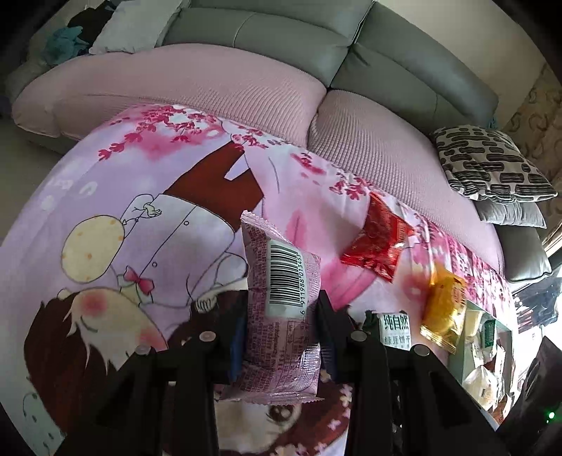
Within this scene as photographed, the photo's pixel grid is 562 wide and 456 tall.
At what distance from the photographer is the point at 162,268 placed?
0.467ft

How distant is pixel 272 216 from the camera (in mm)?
200

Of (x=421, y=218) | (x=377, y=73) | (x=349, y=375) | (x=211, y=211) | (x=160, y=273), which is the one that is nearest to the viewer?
(x=349, y=375)

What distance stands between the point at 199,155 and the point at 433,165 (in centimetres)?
54.3

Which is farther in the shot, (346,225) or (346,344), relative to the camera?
(346,225)

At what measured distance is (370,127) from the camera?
1.385 feet

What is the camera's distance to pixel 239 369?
7.6 cm

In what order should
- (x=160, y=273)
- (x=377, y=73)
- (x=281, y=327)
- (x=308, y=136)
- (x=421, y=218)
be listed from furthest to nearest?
(x=377, y=73), (x=308, y=136), (x=421, y=218), (x=160, y=273), (x=281, y=327)

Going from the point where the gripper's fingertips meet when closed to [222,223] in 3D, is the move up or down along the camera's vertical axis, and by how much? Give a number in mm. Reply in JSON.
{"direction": "up", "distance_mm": 50}

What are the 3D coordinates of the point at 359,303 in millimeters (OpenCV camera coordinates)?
(76, 60, 191)

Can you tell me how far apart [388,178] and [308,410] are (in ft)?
1.21

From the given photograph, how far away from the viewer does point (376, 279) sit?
0.21 metres

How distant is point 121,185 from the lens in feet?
0.53

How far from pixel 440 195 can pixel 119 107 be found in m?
0.71

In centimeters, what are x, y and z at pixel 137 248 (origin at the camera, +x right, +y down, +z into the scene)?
(-11.0, 0.5, 14.1)

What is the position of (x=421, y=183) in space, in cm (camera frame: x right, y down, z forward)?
(29.1, -11.9, 36.5)

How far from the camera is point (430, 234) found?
0.30m

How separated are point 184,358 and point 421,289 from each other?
270mm

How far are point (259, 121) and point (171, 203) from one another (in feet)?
0.79

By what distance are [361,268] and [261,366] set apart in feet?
0.53

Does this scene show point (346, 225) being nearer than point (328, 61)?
Yes

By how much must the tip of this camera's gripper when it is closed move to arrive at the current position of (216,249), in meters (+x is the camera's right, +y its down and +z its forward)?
(-0.050, -0.028, 0.034)

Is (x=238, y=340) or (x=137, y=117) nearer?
(x=238, y=340)

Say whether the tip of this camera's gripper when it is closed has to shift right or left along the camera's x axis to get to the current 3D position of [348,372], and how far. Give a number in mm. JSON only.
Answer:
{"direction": "right", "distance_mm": 25}

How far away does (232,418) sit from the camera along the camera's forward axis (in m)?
0.11

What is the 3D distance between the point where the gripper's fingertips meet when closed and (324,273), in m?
0.08

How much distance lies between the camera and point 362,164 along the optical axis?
1.141 feet
